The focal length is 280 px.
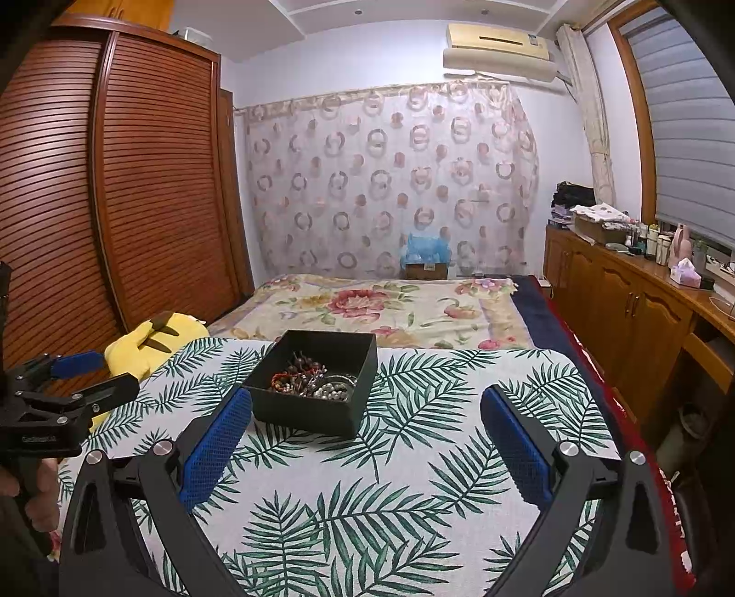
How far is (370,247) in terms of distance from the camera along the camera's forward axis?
7.188ft

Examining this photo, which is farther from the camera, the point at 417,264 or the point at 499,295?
the point at 417,264

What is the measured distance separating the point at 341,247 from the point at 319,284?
794 millimetres

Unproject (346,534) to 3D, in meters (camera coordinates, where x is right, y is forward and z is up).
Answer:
(-0.016, 0.179, -0.185)

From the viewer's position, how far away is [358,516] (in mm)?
195

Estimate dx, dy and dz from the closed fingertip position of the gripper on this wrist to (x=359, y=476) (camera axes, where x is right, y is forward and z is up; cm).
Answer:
(-0.8, 10.5, -12.1)

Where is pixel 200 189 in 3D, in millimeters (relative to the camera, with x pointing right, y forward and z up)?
(-769, 1068, 561)

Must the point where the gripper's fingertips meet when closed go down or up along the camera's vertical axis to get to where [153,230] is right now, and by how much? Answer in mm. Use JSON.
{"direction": "up", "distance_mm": 340}

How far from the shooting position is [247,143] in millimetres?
1947

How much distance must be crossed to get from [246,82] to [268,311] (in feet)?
7.094

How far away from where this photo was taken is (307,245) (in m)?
2.262

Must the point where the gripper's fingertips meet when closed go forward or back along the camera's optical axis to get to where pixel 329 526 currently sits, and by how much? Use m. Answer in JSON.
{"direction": "forward", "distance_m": 0.057}

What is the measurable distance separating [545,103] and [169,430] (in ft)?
8.775

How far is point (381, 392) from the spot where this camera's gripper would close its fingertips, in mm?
223

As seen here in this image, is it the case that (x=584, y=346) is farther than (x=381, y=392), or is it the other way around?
(x=584, y=346)

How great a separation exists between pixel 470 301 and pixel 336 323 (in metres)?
0.607

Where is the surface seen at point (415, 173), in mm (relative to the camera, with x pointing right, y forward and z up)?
(362, 1910, 1015)

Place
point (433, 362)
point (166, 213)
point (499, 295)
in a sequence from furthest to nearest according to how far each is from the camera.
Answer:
point (499, 295)
point (166, 213)
point (433, 362)

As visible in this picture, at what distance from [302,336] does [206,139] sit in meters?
1.282

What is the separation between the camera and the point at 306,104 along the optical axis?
1.768 meters

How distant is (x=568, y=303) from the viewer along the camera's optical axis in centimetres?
156.3

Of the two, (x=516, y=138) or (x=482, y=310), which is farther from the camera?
(x=516, y=138)

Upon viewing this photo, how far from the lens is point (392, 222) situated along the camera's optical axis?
2.093 meters

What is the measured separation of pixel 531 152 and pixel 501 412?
2291mm

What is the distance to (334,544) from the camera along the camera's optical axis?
16.9cm

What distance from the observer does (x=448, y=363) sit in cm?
37.6

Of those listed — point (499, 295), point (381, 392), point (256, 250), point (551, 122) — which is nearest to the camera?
point (381, 392)
